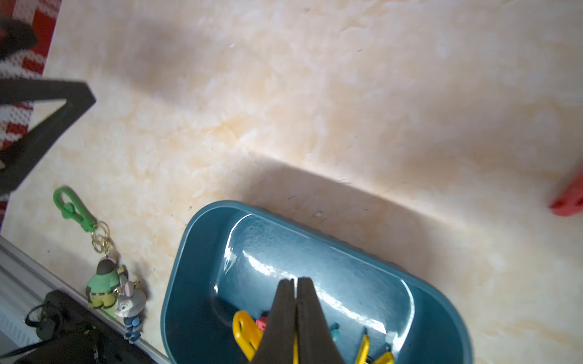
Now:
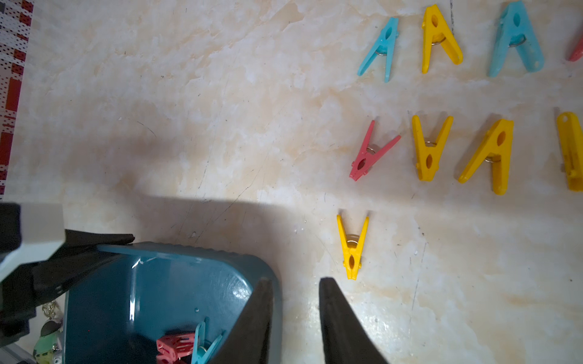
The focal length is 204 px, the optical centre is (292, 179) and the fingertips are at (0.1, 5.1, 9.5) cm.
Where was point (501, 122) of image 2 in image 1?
out of view
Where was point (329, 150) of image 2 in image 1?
[530, 171]
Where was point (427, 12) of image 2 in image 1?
out of view
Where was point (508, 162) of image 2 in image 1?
out of view
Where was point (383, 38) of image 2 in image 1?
out of view
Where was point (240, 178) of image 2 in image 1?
[397, 168]
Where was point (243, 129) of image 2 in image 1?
[416, 114]
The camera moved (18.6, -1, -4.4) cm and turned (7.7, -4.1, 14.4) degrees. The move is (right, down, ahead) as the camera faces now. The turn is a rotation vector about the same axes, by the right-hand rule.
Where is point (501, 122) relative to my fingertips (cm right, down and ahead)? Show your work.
In image 1: out of view, so can't triangulate
Estimated depth ≈ 16.4 cm
Right of the camera ≈ 16.8 cm
Down from the camera ≈ -4.3 cm
From the fingertips = (right, down, depth) − fingertips = (16.8, -4.3, 16.4) − (0.1, 5.1, 9.5) = (16.7, -9.4, 6.9) cm
Is that point where the fingertips would close? no
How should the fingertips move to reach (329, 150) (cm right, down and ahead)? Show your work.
In image 1: (530, 171)
Lens distortion: small
With the camera's turn undone = (530, 171) rotated by (-7.7, 4.1, -14.4) degrees = (556, 133)
Parallax in x = 556 − 329 = 227 px
Pixels from centre = 556 − 292 = 264 px
Depth = (focal length × move right − pixels from centre × move ahead) / parallax = (204 × 18.6 − 264 × (-4.4)) / 227 = (3794.4 − (-1161.6)) / 227 = 4956 / 227 = 21.8 cm
Right of the camera ≈ 4.0 cm
Down from the camera ≈ -2.9 cm
From the fingertips = (right, down, depth) − fingertips = (4.0, -2.9, 21.8) − (0.1, 5.1, 9.5) = (3.9, -8.0, 12.3) cm
Is that point where the fingertips would close? no
